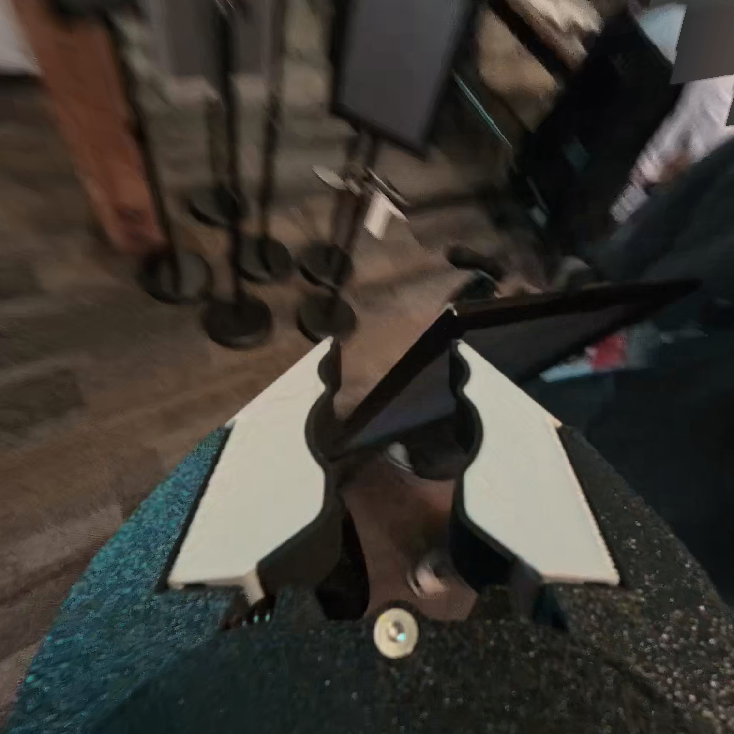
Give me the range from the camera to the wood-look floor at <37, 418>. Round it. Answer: Roughly 4 ft
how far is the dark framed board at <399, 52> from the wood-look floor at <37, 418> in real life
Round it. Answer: Roughly 4 ft
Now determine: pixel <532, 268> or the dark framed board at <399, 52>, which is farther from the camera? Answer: Pixel <532, 268>
